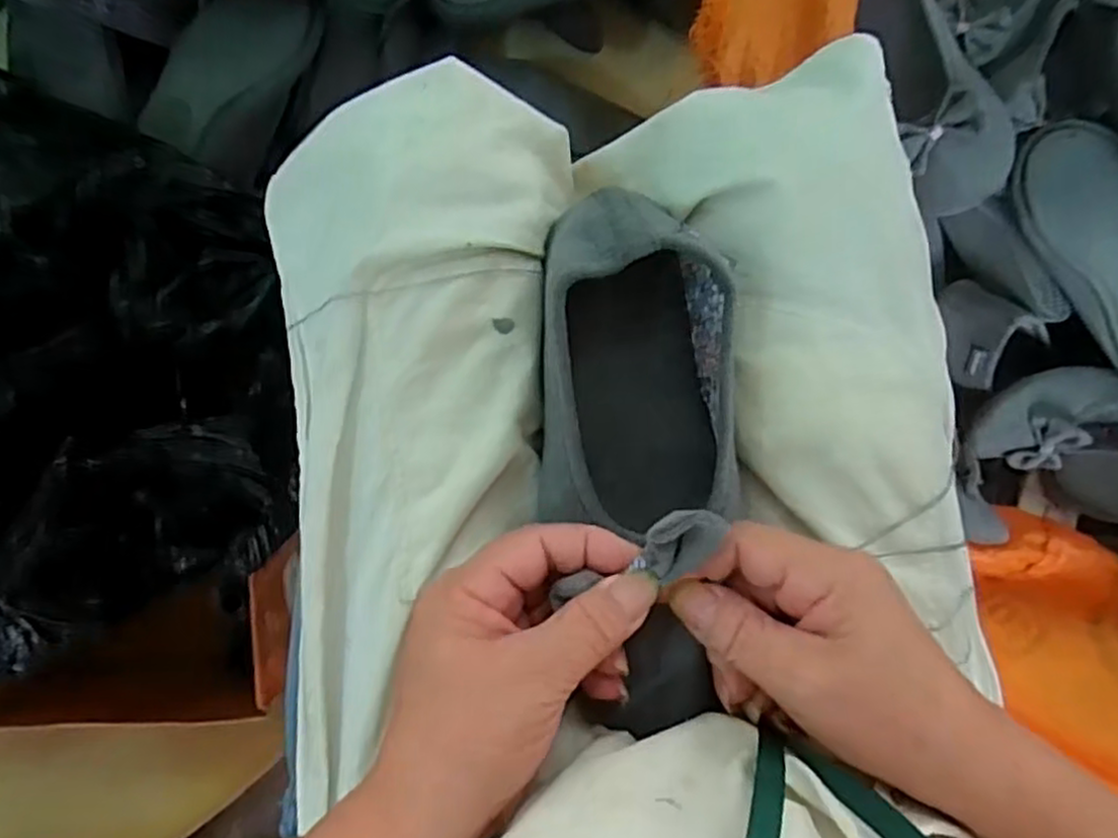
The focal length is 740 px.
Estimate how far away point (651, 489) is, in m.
0.28
